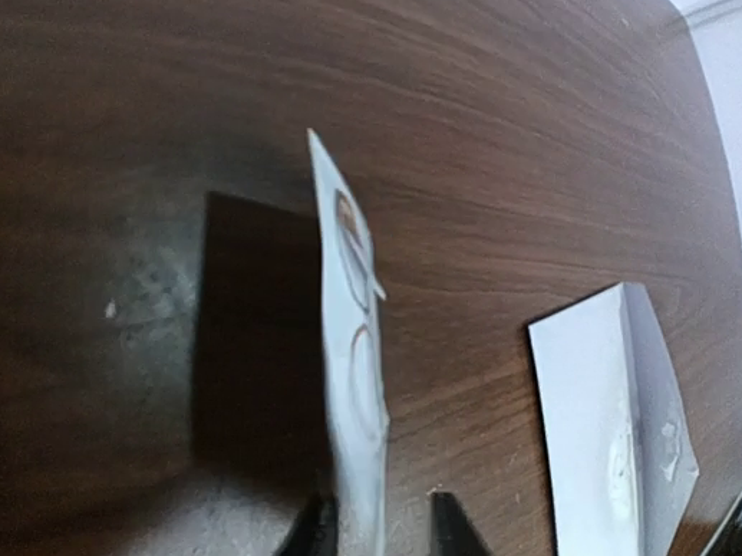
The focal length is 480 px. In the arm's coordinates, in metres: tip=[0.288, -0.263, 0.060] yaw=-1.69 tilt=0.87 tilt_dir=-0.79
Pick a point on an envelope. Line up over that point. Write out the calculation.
Envelope: at (623, 471)
Going straight down, the gripper lands at: (279, 469)
Gap right in the picture ≈ 0.228 m
Gap up in the picture ≈ -0.040 m
Picture right, in the arm's axes = (cos(yaw), sin(yaw)) = (cos(-1.69), sin(-1.69)) = (-0.119, -0.993)
Picture up, in the arm's axes = (-sin(yaw), cos(yaw)) = (0.993, -0.119)
Move = gap right * picture right + gap up * picture up = 0.228 * (-0.119, -0.993) + (-0.040) * (0.993, -0.119) = (-0.067, -0.222) m
Goal = tip + move = (0.288, -0.263) + (-0.067, -0.222) = (0.221, -0.485) m
Distance to move = sqrt((-0.067)^2 + (-0.222)^2) = 0.232 m
Already lined up (within 0.02 m)? 0.232 >= 0.02, so no
